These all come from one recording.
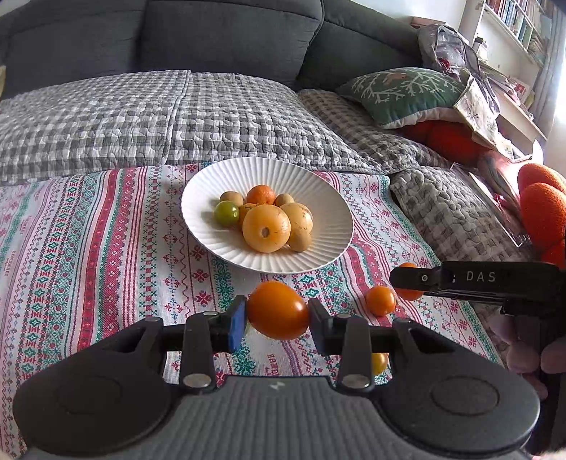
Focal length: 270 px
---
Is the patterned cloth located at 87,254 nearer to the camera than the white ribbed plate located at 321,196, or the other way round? the patterned cloth
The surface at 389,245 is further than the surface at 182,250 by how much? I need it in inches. 2.9 in
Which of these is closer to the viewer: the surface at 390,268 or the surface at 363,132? the surface at 390,268
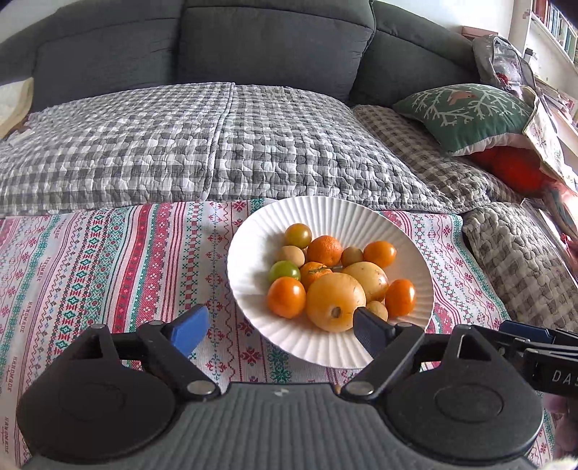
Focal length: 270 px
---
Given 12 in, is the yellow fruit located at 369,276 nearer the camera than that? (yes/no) yes
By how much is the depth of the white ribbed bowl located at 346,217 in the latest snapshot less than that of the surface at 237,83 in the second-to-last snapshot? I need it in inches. 14.5 in
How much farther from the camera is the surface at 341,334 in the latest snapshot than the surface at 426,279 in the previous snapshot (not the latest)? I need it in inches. 2.7 in
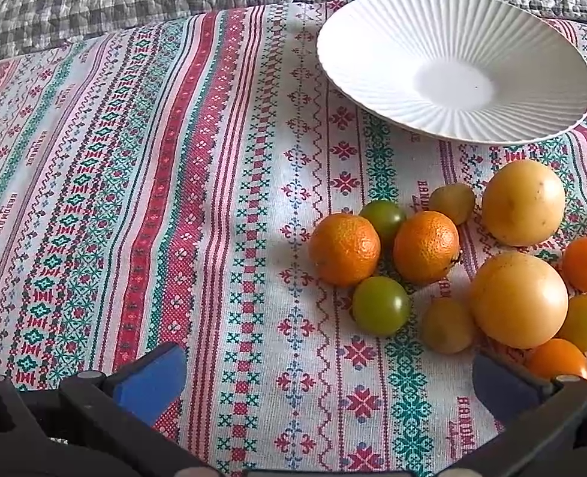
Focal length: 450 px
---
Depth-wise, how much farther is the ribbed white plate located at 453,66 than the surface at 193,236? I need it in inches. 2.8 in
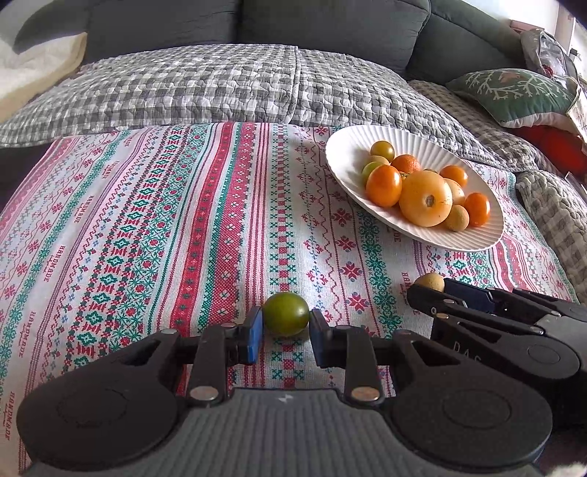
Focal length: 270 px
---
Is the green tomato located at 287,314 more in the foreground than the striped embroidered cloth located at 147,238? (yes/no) yes
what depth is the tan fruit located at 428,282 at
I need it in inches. 7.4 in
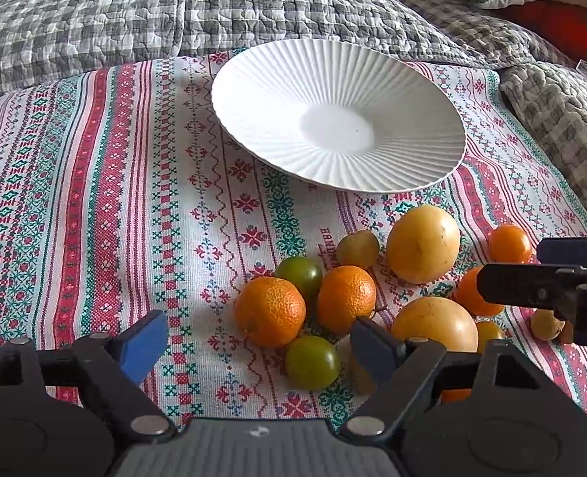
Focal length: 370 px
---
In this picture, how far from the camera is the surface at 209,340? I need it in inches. 7.4 in
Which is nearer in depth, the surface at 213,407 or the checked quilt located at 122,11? the surface at 213,407
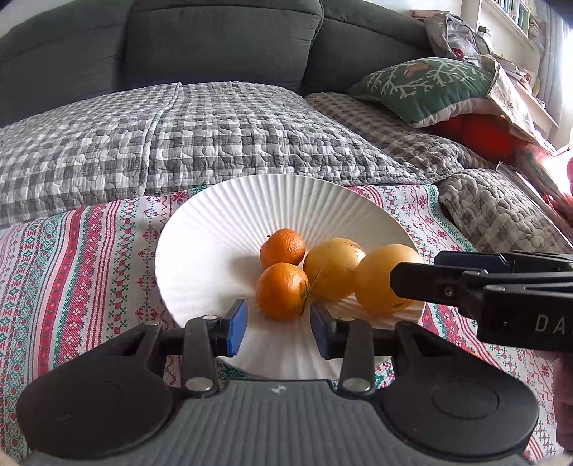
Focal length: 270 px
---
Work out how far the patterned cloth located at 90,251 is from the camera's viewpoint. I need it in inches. 8.4 in
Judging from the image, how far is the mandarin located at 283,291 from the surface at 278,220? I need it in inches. 4.3 in
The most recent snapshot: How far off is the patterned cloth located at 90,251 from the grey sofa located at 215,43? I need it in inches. 26.2 in
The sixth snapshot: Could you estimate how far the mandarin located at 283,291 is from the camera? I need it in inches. 6.4 in
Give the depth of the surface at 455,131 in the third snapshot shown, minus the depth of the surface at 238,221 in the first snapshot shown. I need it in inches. -2.1 in
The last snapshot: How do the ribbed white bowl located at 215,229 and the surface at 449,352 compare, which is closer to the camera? the surface at 449,352
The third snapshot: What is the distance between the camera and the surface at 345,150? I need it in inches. 11.7 in
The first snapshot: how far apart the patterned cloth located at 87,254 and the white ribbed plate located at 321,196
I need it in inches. 12.2 in
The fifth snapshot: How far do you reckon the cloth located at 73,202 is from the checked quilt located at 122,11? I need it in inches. 9.6 in
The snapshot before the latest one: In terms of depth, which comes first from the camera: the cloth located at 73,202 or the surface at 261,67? the cloth located at 73,202
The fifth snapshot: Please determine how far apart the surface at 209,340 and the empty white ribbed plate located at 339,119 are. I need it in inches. 8.8 in
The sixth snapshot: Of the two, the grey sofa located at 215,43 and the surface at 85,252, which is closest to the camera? the surface at 85,252
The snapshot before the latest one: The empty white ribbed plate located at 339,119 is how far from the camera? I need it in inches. 12.4 in
